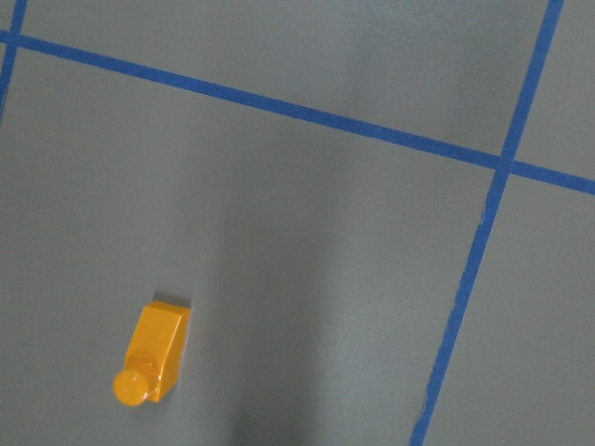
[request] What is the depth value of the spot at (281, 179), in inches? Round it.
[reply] About 13 in
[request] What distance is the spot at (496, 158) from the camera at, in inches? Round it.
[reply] About 12 in
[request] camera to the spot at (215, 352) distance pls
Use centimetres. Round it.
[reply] About 35 cm
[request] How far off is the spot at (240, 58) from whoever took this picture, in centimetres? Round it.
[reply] About 33 cm
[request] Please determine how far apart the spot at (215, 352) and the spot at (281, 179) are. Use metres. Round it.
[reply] About 0.15 m
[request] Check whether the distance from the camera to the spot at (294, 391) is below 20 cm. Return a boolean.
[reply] False
